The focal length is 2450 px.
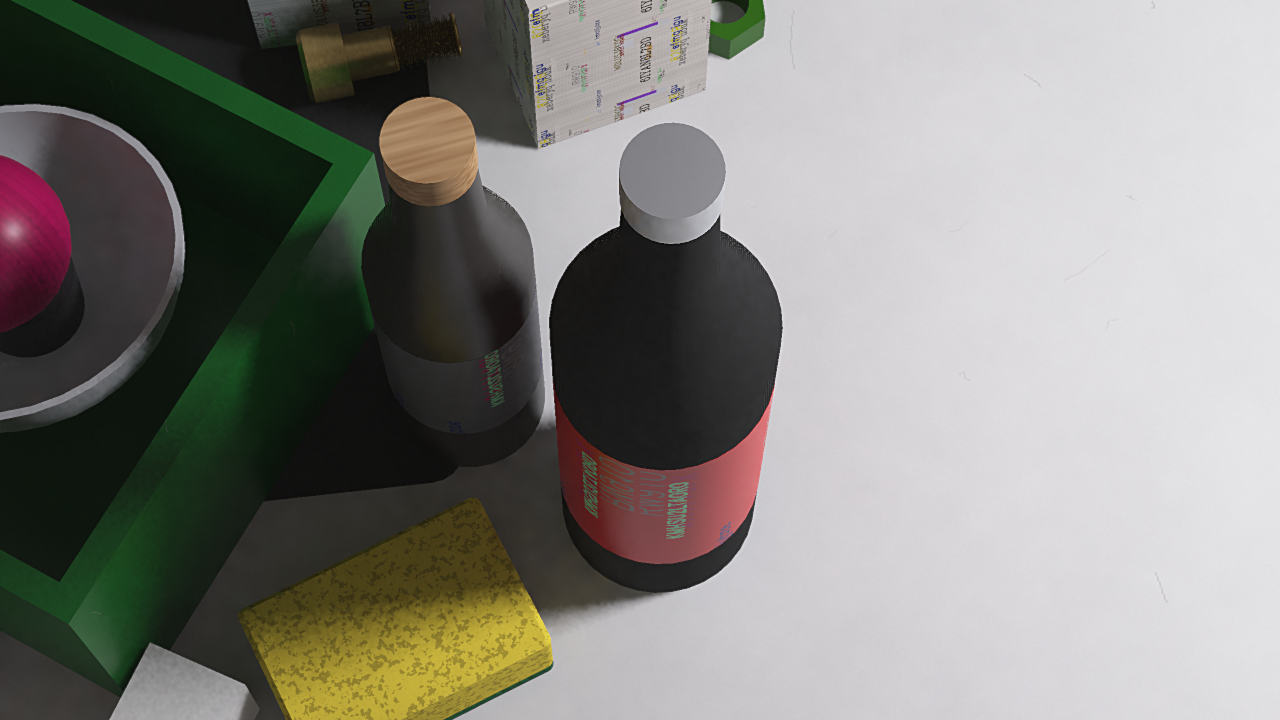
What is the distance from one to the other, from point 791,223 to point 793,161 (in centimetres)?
2.8

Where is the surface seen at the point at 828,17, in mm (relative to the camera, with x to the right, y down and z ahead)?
(81, -146, 1048)

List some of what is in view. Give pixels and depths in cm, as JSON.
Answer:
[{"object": "bolt", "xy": [369, 53], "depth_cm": 101.0}]

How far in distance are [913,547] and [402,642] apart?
20.6 cm

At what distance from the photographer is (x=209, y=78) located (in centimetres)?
89.8

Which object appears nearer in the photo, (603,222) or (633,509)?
(633,509)

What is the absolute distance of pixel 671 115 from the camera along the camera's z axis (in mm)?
1030

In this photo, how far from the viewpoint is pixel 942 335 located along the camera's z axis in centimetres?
99.5

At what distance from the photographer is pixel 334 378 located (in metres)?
0.975

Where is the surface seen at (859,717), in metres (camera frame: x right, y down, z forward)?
(0.084, 0.137, 0.938)

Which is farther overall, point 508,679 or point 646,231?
point 508,679

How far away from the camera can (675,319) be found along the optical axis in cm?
74.5

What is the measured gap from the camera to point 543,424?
98.0 centimetres

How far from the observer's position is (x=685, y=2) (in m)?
0.956

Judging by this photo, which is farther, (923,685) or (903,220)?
(903,220)

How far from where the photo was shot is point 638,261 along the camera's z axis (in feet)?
2.359

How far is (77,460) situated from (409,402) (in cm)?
14.5

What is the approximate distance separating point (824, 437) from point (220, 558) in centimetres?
24.2
